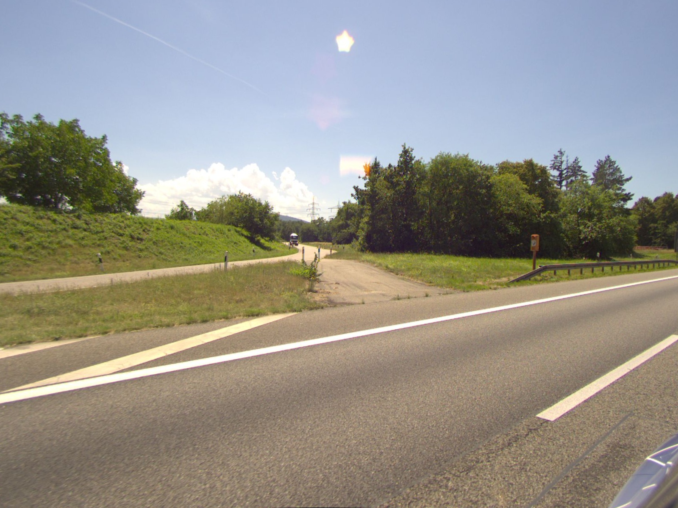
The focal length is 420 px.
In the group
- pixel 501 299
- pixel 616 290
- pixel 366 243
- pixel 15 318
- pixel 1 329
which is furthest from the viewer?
pixel 366 243

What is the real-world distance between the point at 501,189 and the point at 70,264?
40.5 meters

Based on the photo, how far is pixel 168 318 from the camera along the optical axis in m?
8.55

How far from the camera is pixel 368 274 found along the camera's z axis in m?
20.1

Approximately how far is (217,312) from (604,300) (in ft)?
36.1

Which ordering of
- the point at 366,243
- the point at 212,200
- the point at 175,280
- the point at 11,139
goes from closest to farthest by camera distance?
the point at 175,280, the point at 11,139, the point at 366,243, the point at 212,200

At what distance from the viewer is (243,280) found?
14.4 metres

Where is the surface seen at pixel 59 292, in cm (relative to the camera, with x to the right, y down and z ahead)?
(-763, 100, 1118)

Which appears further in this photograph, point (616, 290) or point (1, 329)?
point (616, 290)

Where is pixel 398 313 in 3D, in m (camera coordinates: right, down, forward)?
(1.38, 1.32, 9.80)

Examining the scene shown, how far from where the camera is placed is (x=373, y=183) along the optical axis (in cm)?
4144

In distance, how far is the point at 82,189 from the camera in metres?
32.2

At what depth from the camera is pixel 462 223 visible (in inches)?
1606

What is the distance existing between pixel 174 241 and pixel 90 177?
24.6 ft

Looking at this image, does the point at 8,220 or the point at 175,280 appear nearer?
the point at 175,280

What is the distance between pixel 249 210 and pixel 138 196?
16558 mm

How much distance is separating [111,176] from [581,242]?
48.7m

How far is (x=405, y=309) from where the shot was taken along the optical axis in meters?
10.4

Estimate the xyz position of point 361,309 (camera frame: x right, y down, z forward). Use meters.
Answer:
(0.54, 1.32, 10.38)

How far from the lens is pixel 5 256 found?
806 inches

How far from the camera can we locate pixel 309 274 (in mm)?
17347

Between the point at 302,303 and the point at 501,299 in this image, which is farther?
the point at 501,299

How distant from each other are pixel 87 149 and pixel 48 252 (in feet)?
37.7
